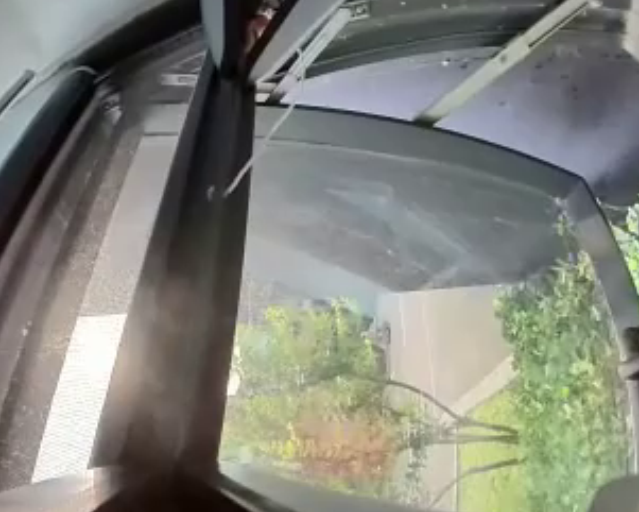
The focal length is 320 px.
What's the distance from my viewpoint to the screen bar at pixel (198, 270) (inches)? No need to be exact. Answer in a sentence. -> Along the camera's viewing axis, the screen bar at pixel (198, 270) is 5 in out.
Give me the depth of pixel (325, 166). Use inches. No need to be exact. Answer in a sentence. -> The range from the camera to pixel (325, 166) is 20 in.
How far off is pixel (22, 49) from whoever took this picture (inches)? No need to be exact. Answer in a sentence. -> The range from the camera to pixel (22, 49) is 13 in.
Find the depth of pixel (213, 64). Use inches. No need to be exact. Answer in a sentence. -> The estimated depth of pixel (213, 64) from the camera is 8 in.
How far off is pixel (139, 200) from whoever took this picture (inches)? No need to be exact. Answer in a sentence. -> Looking through the camera, pixel (139, 200) is about 14 in away.
is pixel (257, 11) behind pixel (190, 326) depth-wise -> yes
Estimate the true distance between the screen bar at pixel (198, 270) and pixel (139, 200). Use inches. No need to be exact. Answer in a sentence. -> The screen bar at pixel (198, 270) and pixel (139, 200) are 12 in apart.
Depth reading at pixel (240, 71) (inches)? No need to be exact. Answer in a sentence. -> The range from the camera to pixel (240, 71) is 8 in.
